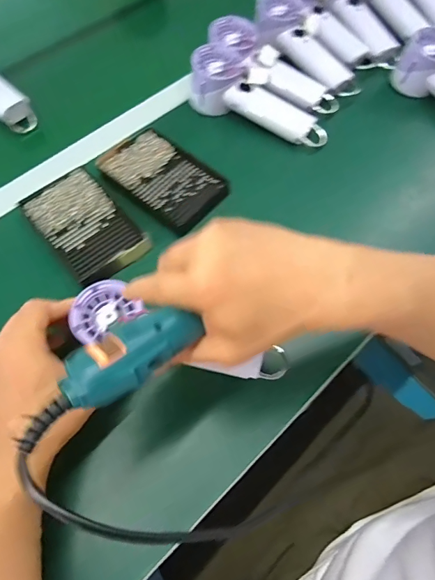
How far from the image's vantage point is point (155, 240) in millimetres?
437

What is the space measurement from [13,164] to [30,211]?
2.642ft

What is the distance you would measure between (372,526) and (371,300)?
0.888 feet

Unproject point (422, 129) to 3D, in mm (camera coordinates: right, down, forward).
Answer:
(288, -225, 549)

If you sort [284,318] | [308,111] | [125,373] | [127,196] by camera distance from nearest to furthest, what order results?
[125,373] < [284,318] < [127,196] < [308,111]

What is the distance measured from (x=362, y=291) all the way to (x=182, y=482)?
29.0 centimetres

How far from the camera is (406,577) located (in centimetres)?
32.9

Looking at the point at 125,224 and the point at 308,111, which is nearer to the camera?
the point at 125,224

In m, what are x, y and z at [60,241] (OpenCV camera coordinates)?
(-0.174, -0.054, 0.435)

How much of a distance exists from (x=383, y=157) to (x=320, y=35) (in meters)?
0.20

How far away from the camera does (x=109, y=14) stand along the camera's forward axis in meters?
1.27

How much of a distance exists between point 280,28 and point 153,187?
12.46 inches

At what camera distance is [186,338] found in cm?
25.1

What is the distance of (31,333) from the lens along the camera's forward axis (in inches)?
12.25

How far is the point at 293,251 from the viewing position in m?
0.25

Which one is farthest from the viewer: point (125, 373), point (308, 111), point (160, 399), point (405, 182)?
point (405, 182)

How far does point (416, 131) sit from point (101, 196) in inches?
17.45

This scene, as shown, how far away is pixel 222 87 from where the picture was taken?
0.51m

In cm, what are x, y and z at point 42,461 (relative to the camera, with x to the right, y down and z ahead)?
(-12.7, 12.4, 28.5)

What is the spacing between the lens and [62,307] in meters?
0.34

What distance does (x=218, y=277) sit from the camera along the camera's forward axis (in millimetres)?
233

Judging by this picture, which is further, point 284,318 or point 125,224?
point 125,224

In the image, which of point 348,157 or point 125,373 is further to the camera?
point 348,157
